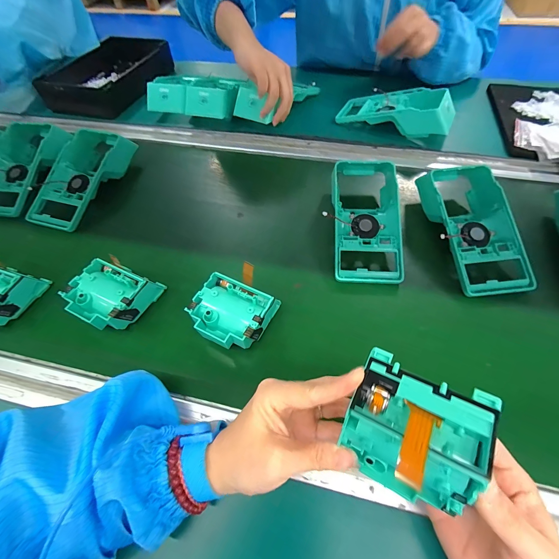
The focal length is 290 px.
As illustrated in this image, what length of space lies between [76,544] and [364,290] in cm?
32.2

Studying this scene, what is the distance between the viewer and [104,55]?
669 millimetres

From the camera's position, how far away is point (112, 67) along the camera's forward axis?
2.264 ft

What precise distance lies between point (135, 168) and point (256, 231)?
9.69 inches

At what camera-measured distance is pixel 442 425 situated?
0.548 ft

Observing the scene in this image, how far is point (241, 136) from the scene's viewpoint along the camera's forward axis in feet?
1.753

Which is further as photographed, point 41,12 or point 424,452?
point 41,12

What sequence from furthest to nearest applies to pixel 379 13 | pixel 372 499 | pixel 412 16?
pixel 379 13, pixel 412 16, pixel 372 499

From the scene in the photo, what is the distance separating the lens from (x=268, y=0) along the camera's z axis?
594mm

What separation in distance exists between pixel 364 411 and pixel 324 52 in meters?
0.738

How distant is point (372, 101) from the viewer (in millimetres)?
537

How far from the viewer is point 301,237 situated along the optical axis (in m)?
0.409

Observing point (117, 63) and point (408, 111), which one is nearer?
point (408, 111)

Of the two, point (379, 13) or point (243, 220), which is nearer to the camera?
point (243, 220)

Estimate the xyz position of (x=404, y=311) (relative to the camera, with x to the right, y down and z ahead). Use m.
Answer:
(0.143, 0.036, 0.336)

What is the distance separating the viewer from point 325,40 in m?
0.619

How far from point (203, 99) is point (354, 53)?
349 millimetres

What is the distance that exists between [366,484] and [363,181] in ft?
1.248

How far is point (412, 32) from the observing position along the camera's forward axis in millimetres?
454

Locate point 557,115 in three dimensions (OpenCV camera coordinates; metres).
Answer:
(0.480, -0.284, 0.508)

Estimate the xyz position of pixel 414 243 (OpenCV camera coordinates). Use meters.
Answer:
(0.177, -0.047, 0.386)

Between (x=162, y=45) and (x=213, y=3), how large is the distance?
262 millimetres

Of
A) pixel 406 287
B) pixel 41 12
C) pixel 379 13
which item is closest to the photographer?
pixel 406 287
